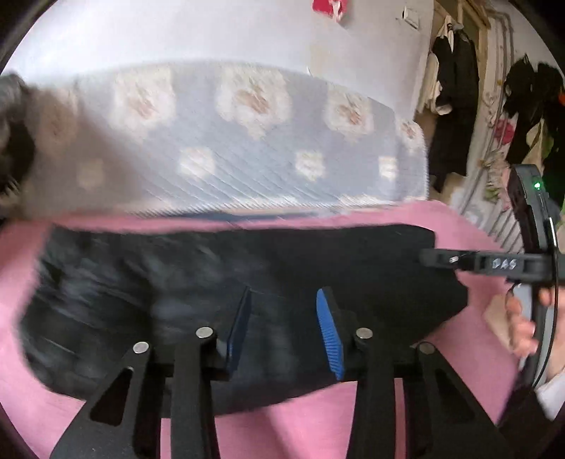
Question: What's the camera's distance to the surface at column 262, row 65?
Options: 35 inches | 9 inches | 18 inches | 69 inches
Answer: 18 inches

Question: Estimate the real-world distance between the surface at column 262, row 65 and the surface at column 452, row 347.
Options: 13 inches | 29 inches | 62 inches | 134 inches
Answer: 29 inches

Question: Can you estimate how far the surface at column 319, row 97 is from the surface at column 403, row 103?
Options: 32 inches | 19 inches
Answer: 19 inches

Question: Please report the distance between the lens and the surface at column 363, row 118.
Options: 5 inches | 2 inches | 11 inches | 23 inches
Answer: 23 inches

